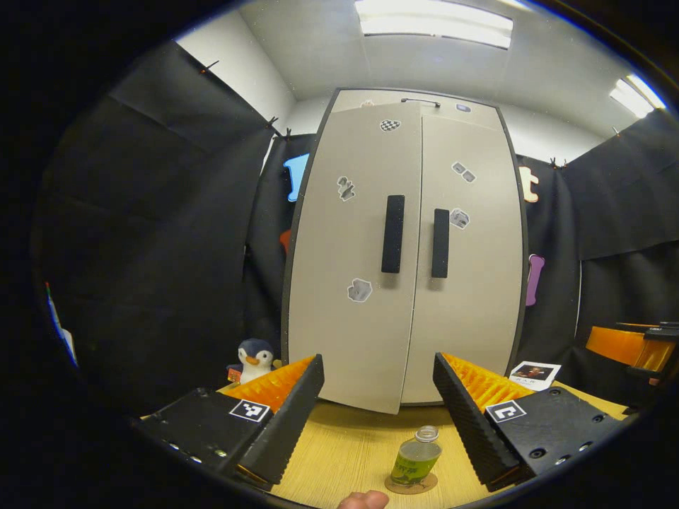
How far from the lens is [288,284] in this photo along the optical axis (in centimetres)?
45.3

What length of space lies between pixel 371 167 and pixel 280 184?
0.893 metres

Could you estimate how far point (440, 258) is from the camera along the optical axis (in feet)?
1.178

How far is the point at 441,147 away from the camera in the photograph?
38.8 centimetres

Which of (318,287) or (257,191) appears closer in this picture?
(318,287)

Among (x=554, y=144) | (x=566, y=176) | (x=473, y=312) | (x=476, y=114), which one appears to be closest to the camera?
(x=473, y=312)

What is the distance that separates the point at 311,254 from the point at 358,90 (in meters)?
0.568

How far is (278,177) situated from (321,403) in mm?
1202

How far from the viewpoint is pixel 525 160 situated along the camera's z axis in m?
0.846

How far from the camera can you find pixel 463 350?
0.364 meters

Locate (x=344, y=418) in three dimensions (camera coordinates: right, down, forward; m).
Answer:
(-0.017, 0.499, 0.470)

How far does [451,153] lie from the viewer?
1.264 feet

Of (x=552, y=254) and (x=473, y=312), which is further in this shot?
(x=552, y=254)

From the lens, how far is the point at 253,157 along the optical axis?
1.076 m

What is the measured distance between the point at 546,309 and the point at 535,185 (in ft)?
2.491

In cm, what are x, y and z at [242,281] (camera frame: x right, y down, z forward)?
(-49.4, 14.5, 108.0)

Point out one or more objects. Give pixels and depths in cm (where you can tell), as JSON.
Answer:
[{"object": "cabinet", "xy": [403, 261], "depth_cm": 37.1}, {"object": "small photo card", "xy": [535, 372]}, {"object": "toy penguin", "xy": [254, 358], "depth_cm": 54.2}, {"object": "table", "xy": [346, 452]}, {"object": "bottle", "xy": [416, 455]}, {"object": "coaster", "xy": [410, 484]}]

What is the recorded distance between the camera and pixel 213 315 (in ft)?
2.726
